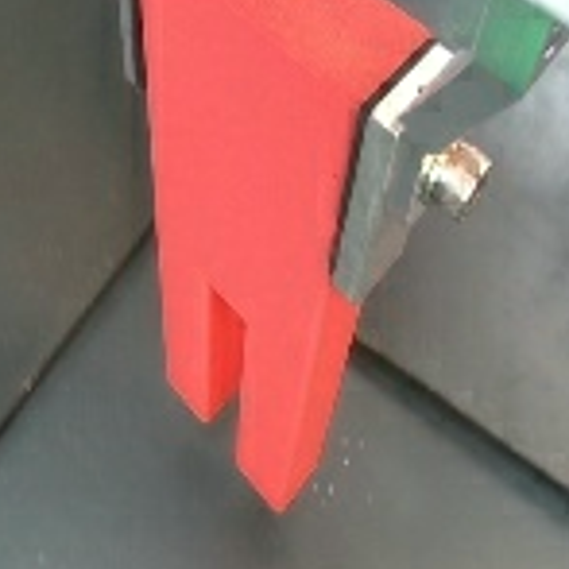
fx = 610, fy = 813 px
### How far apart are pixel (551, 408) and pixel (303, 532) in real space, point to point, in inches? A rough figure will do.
4

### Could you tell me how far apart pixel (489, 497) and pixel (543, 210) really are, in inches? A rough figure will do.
4

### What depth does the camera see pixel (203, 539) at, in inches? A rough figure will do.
10

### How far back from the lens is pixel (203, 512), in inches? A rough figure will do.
10

